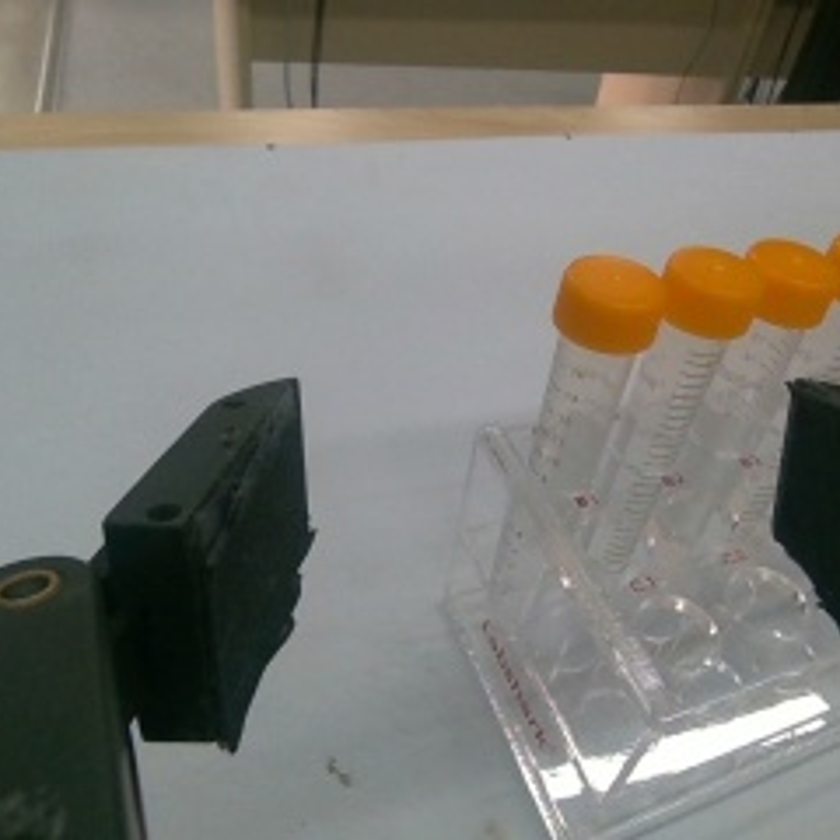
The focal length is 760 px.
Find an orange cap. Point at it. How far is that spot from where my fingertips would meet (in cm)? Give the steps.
Where the fingertips would meet: pixel (534, 463), depth ≈ 11.2 cm
Orange cap: pixel (610, 299), depth ≈ 14.3 cm
Forward = object depth - fingertip depth = 14.3 - 11.2 = 3.1 cm
Right of the fingertips ≈ 1.7 cm
Down from the fingertips ≈ -2.9 cm
Straight-line distance = sqrt(forward^2 + right^2 + down^2) = sqrt(3.1^2 + 1.7^2 + (-2.9)^2) = 4.6 cm
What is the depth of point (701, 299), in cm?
15.2
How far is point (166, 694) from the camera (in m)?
0.072
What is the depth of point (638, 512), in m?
0.174
